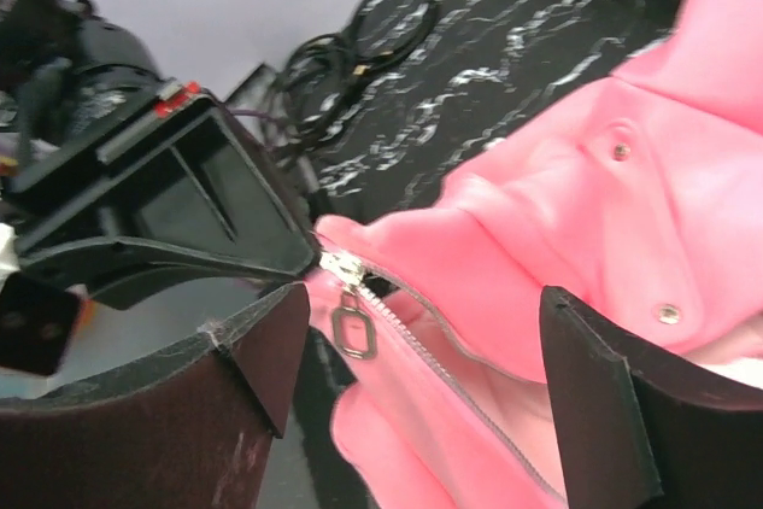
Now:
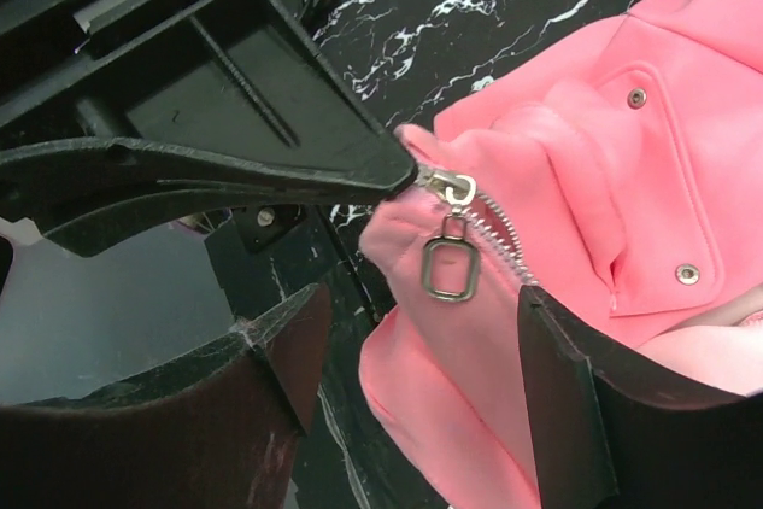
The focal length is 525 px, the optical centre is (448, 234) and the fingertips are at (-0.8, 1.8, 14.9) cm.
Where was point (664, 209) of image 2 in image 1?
[645, 253]
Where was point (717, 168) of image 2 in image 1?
[696, 212]
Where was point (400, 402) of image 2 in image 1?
[360, 446]
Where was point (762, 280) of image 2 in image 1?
[744, 317]
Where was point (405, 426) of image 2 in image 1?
[366, 468]
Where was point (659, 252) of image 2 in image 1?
[640, 294]
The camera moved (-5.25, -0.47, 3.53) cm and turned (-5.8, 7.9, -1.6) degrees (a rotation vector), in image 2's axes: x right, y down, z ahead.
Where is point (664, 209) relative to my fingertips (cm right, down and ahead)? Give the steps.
Match in image 1: (645, 253)
Lens distortion: small
With the camera's turn undone = (645, 253) rotated by (5.8, -7.9, 1.6) degrees = (566, 204)
Shift in x = 566 − 664 = -98 px
Pixels from centre = 566 − 448 = 118 px
Depth = (focal length × move right − pixels from centre × move ahead) / shift = (525 × (-5.25) − 118 × 3.53) / (-98) = (-2756.25 − 416.54) / (-98) = -3172.79 / (-98) = 32.4 cm
Right of the camera ≈ 13.5 cm
Down from the camera ≈ -1.6 cm
From the fingertips = (right, down, depth) − fingertips = (13.5, -1.6, 32.4) − (-0.8, 1.8, 14.9) = (14.3, -3.4, 17.5) cm
Would closing now pinch that exact spot? no
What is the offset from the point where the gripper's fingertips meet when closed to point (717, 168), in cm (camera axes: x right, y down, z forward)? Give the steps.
Match in image 1: (696, 212)
Lens distortion: small
With the camera's turn undone = (696, 212) rotated by (5.8, -7.9, 1.6) degrees = (615, 167)
Shift in x = 615 − 717 = -102 px
Pixels from centre = 615 − 448 = 167 px
Depth = (focal length × move right − pixels from centre × move ahead) / shift = (525 × (-5.25) − 167 × 3.53) / (-102) = (-2756.25 − 589.51) / (-102) = -3345.76 / (-102) = 32.8 cm
Right of the camera ≈ 17.0 cm
Down from the camera ≈ -4.2 cm
From the fingertips = (right, down, depth) − fingertips = (17.0, -4.2, 32.8) − (-0.8, 1.8, 14.9) = (17.8, -6.0, 17.9) cm
Would closing now pinch that exact spot? no
